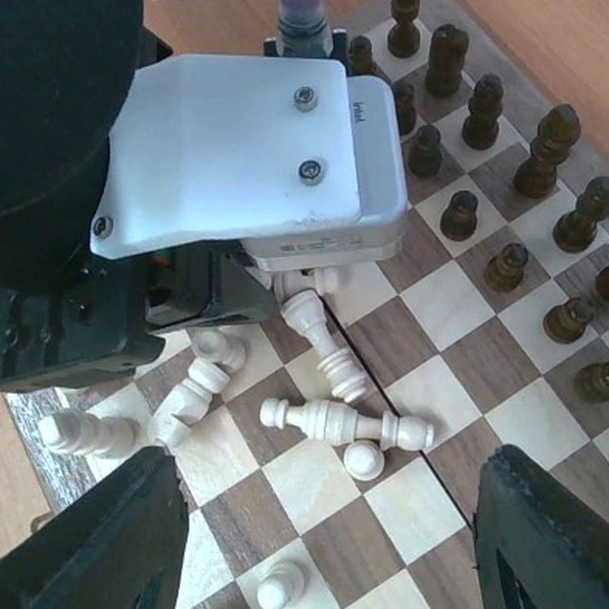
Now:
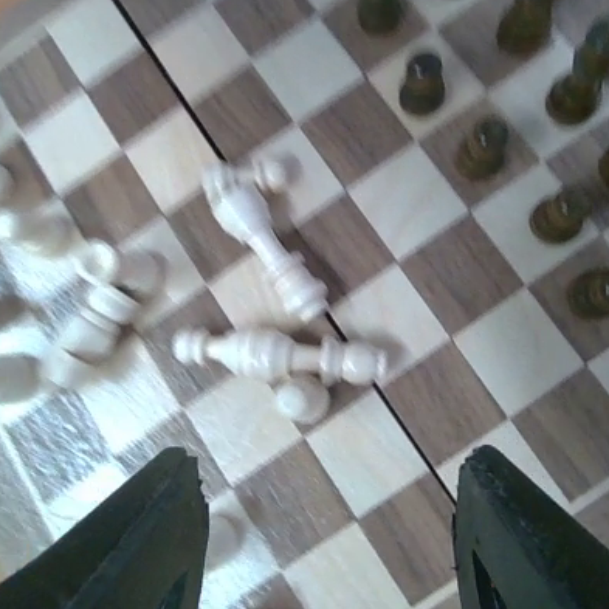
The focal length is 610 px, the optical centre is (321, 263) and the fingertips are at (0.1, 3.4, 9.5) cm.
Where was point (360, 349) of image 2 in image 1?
[412, 421]
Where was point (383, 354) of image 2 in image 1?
[431, 426]
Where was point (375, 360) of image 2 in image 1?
[425, 430]
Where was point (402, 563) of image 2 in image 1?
[445, 606]
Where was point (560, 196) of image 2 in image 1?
[568, 304]
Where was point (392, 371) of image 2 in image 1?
[437, 440]
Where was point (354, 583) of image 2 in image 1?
out of view
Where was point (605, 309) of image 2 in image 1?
[605, 394]
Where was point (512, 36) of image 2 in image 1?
[528, 184]
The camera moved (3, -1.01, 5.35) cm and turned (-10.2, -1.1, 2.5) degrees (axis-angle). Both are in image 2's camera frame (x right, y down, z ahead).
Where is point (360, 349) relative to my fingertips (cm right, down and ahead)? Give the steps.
Same point in image 1: (412, 421)
Lens distortion: small
Corrected for the turn = (412, 421) rotated by (10.2, 1.1, -2.5) degrees = (426, 305)
Parallax in x = 426 − 360 = 66 px
Pixels from centre = 426 − 321 = 105 px
Depth = (focal length × move right − pixels from centre × move ahead) ÷ parallax = (610 × 3 − 105 × 5.35) ÷ 66 = (1830 − 561.75) ÷ 66 = 1268.25 ÷ 66 = 19.2 cm
Right of the camera = (x − centre x) × depth ÷ focal length = (360 − 321) × 19.2 ÷ 610 = 1.2 cm
Down from the camera = (y − centre y) × depth ÷ focal length = (349 − 263) × 19.2 ÷ 610 = 2.7 cm
Offset = (right, down, depth) − fingertips = (1.2, 2.7, 19.2) − (0.1, 3.4, 9.5) = (1.1, -0.7, 9.7) cm
Between the fingers? no
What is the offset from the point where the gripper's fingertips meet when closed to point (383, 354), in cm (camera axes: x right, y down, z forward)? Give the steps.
Same point in image 1: (431, 426)
Lens distortion: small
Corrected for the turn = (431, 426) rotated by (10.2, 1.1, -2.5) degrees = (444, 309)
Parallax in x = 444 − 383 = 61 px
Pixels from centre = 444 − 321 = 123 px
Depth = (focal length × move right − pixels from centre × move ahead) ÷ parallax = (610 × 3 − 123 × 5.35) ÷ 61 = (1830 − 658.05) ÷ 61 = 1171.95 ÷ 61 = 19.2 cm
Right of the camera = (x − centre x) × depth ÷ focal length = (383 − 321) × 19.2 ÷ 610 = 2.0 cm
Down from the camera = (y − centre y) × depth ÷ focal length = (354 − 263) × 19.2 ÷ 610 = 2.9 cm
Offset = (right, down, depth) − fingertips = (2.0, 2.9, 19.2) − (0.1, 3.4, 9.5) = (1.9, -0.5, 9.7) cm
Between the fingers? no
